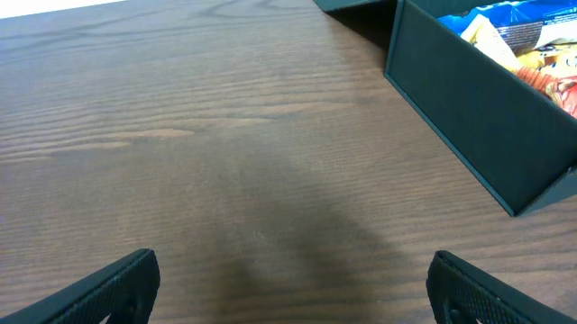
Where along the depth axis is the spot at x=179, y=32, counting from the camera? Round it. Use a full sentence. From the viewpoint of this photo, the spot at x=179, y=32 is 0.40m away.
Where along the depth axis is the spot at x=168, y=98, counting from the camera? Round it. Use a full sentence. From the viewpoint of this photo, the spot at x=168, y=98 is 0.32m away.
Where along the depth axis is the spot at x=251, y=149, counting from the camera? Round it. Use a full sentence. From the viewpoint of this photo, the spot at x=251, y=149 is 0.26m away.
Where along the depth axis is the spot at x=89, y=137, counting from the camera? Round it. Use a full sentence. From the viewpoint of this photo, the spot at x=89, y=137 is 0.29m away.
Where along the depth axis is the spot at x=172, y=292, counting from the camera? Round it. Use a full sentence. From the viewpoint of this photo, the spot at x=172, y=292 is 0.19m away.
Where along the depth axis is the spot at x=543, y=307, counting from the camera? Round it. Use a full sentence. From the viewpoint of this photo, the spot at x=543, y=307 is 0.06m away.
